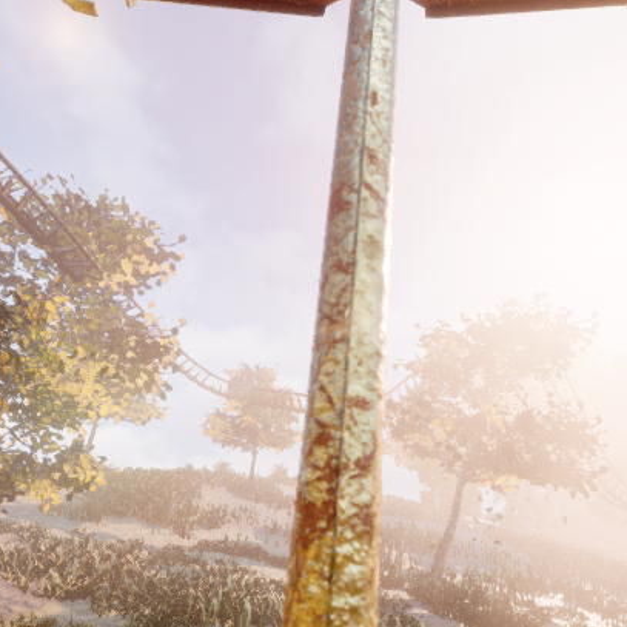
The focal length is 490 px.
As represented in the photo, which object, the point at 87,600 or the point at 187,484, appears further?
the point at 187,484

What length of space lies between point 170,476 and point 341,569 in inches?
1944

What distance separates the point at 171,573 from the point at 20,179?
18.8 m

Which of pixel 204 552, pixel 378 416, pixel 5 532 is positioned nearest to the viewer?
pixel 378 416

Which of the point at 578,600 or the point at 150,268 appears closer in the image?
the point at 578,600

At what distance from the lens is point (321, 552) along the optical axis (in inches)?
19.5

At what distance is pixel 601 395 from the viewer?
77381mm

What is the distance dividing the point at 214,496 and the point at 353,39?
45.0m

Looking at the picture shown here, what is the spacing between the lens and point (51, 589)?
1361cm

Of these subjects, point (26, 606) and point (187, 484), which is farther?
point (187, 484)

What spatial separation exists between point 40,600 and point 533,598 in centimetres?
2317

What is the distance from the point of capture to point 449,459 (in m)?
29.2

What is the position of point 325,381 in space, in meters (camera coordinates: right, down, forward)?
(0.01, 0.09, 0.60)

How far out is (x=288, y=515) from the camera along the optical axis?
38.6 m

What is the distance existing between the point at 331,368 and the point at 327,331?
0.05 meters

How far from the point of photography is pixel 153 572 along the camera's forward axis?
61.8 ft

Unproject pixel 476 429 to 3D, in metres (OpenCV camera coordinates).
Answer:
(8.50, 6.14, 25.45)

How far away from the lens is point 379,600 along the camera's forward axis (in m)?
19.9

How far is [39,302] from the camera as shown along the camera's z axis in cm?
1188

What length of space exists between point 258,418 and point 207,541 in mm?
17463

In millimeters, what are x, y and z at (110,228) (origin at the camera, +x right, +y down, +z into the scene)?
(-12171, -4911, 29720)

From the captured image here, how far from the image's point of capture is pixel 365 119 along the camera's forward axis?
31.8 inches

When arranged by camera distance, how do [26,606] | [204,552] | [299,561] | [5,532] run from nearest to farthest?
[299,561], [26,606], [5,532], [204,552]
